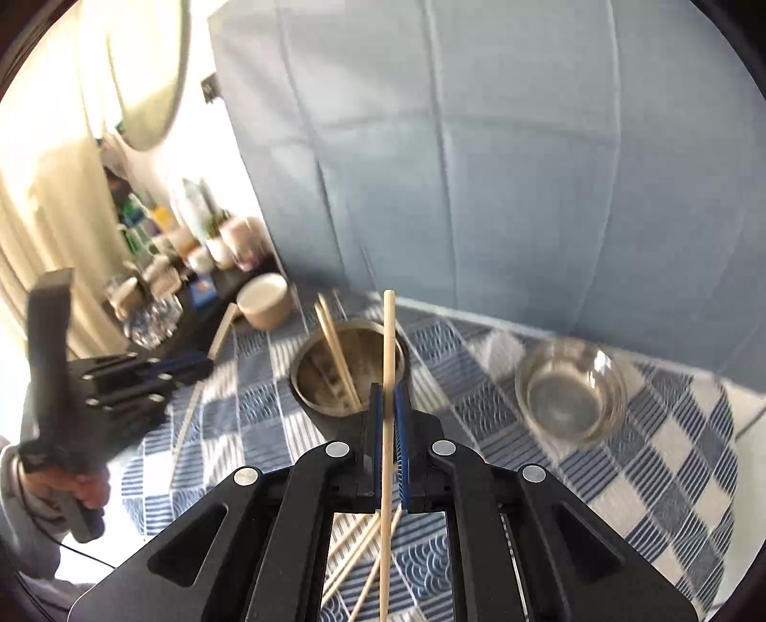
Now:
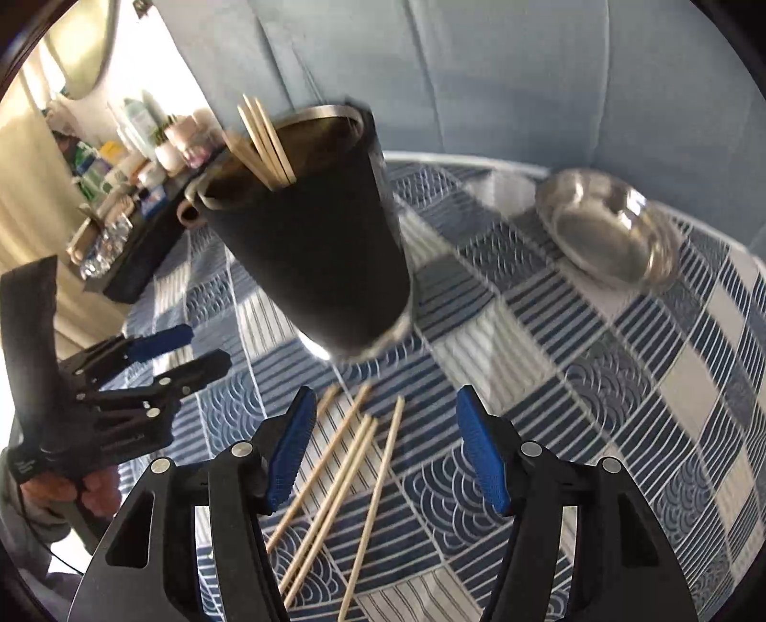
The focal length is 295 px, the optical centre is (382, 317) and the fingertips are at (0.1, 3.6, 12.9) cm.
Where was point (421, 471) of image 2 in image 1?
[408, 550]
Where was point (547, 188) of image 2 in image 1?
[530, 357]
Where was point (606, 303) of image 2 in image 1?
[557, 449]
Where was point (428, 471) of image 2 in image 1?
[412, 551]
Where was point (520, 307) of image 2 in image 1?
[490, 452]
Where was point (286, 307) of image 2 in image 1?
[328, 434]
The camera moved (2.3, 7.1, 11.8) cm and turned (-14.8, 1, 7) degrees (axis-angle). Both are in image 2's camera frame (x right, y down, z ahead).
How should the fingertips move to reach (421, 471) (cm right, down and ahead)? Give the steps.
In image 1: (408, 550)
Lens distortion: too large to triangulate
Depth: about 18.4 cm
Right of the camera: about 2.8 cm
Down from the camera: about 10.7 cm
From the fingertips = (right, down, depth) - fingertips = (2.8, 10.7, 18.4) - (0.1, 3.6, 12.9) = (2.7, 7.1, 5.5) cm
Would the fingertips close on that exact spot? no
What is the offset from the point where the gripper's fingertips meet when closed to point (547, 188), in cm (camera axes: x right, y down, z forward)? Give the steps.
In image 1: (530, 357)
Lens distortion: too large to triangulate
Depth: about 24.3 cm
Right of the camera: about 16.8 cm
Down from the camera: about -13.1 cm
From the fingertips = (right, down, depth) - fingertips = (16.8, -13.1, 24.3) - (0.1, 3.6, 12.9) = (16.7, -16.7, 11.4) cm
Would the fingertips close on that exact spot? no
